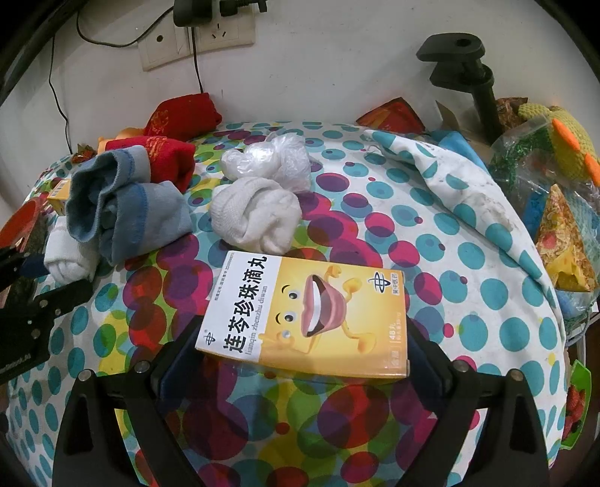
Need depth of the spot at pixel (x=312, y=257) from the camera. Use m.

0.144

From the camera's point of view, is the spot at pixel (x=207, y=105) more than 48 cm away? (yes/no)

No

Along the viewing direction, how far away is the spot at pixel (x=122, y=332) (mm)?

111

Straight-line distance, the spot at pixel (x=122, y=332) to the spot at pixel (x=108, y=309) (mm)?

25

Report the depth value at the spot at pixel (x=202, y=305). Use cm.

12.5

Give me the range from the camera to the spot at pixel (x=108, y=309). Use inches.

4.7

